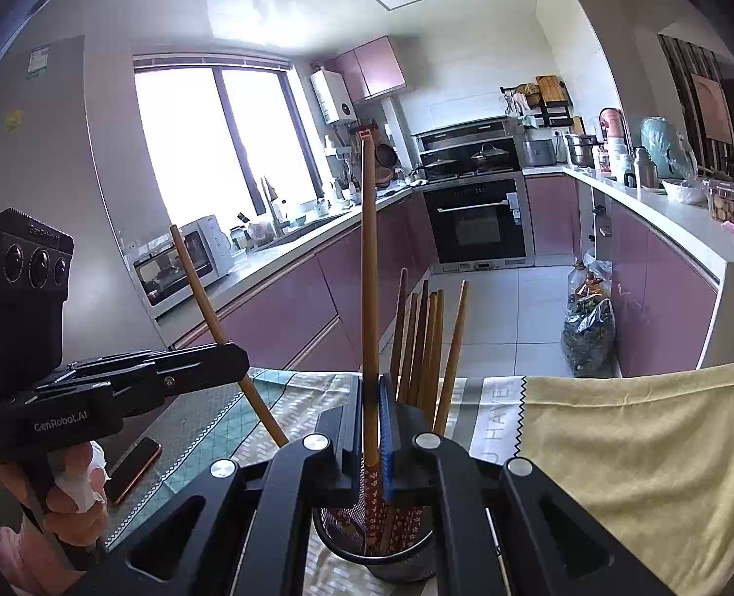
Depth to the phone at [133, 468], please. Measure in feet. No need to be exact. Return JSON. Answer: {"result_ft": 1}
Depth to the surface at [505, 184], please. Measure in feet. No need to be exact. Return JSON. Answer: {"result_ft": 6}
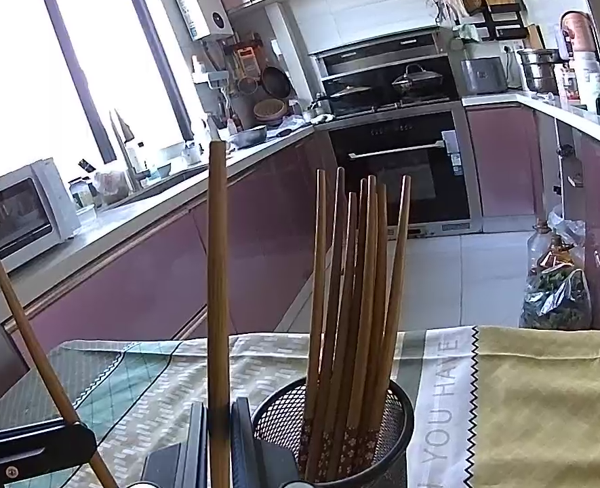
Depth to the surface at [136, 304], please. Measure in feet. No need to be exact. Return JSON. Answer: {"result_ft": 3}
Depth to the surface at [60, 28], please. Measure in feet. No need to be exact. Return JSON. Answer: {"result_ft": 5}
